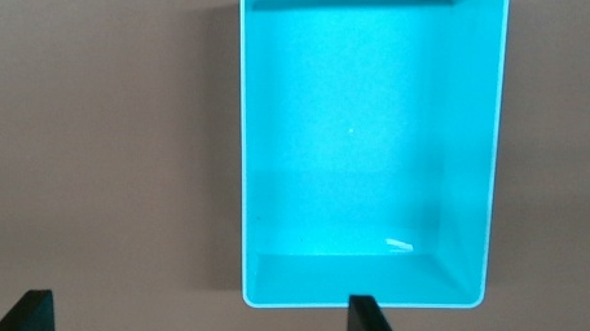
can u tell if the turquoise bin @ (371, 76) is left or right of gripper Right.
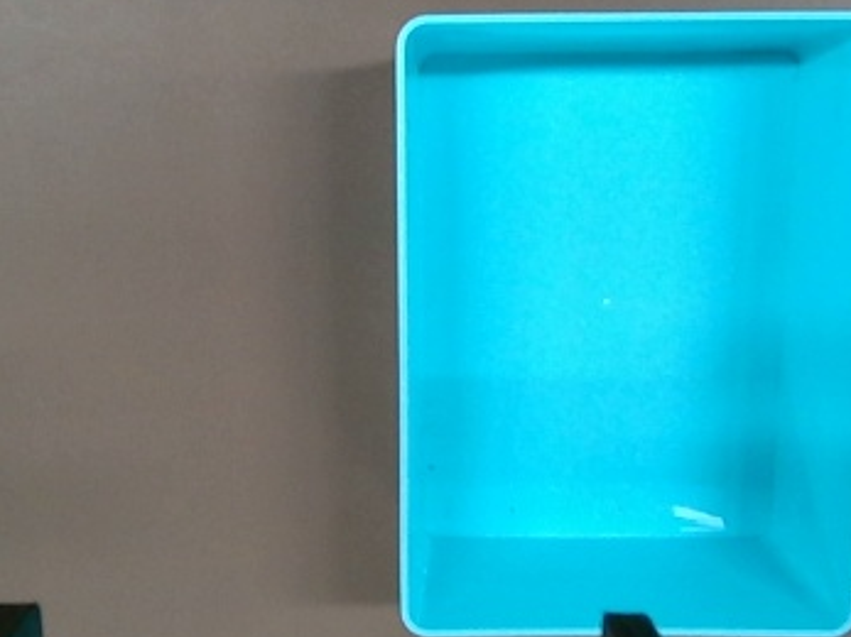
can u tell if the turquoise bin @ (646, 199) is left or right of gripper Right.
